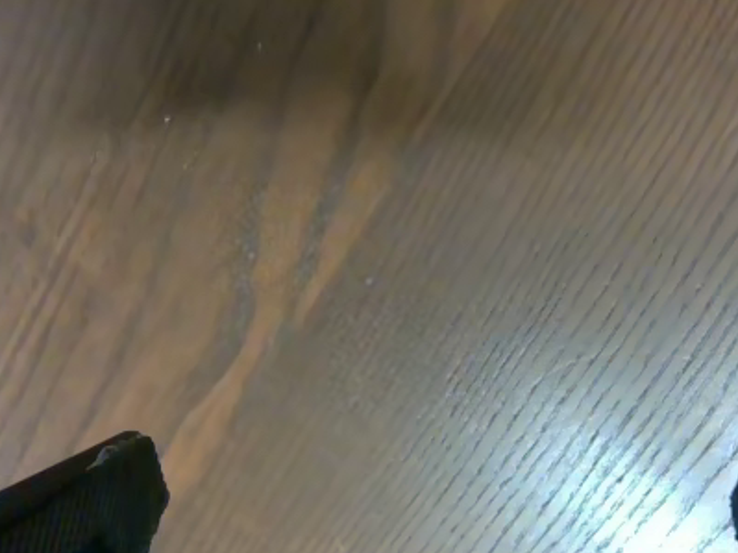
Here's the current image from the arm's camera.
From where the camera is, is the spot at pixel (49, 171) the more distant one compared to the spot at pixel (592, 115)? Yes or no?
yes
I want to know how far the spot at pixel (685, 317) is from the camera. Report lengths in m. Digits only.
0.188
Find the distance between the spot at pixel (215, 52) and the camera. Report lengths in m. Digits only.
0.206
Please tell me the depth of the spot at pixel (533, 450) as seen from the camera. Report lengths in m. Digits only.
0.207
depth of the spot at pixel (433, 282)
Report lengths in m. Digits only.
0.204
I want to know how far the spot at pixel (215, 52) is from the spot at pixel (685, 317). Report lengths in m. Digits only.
0.180
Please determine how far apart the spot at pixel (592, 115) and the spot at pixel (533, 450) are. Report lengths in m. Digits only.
0.116
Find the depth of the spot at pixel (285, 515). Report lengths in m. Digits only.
0.232
